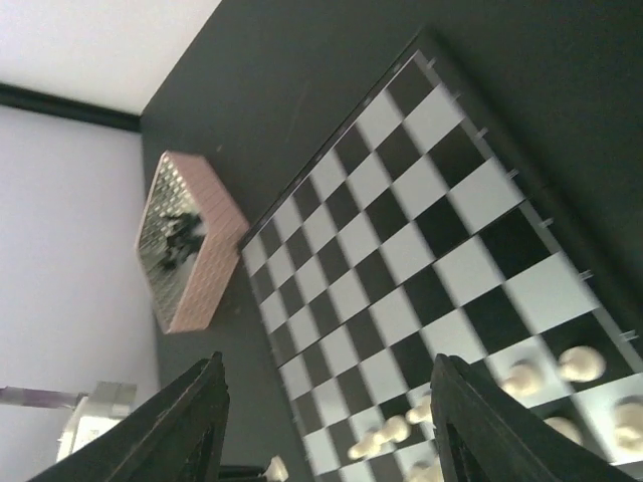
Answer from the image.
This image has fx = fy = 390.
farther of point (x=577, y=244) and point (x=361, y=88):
point (x=361, y=88)
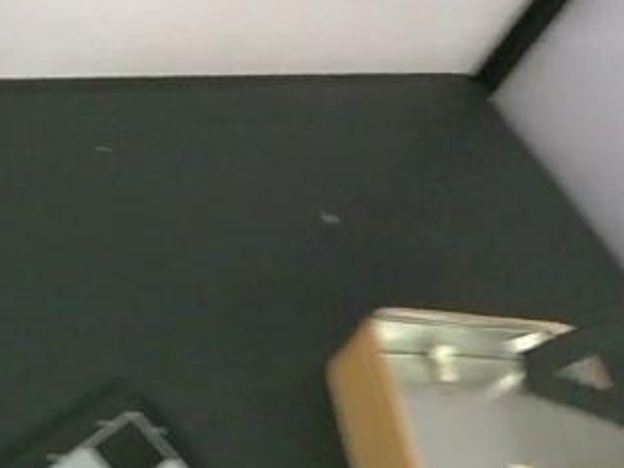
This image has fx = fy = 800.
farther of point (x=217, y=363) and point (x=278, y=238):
point (x=278, y=238)
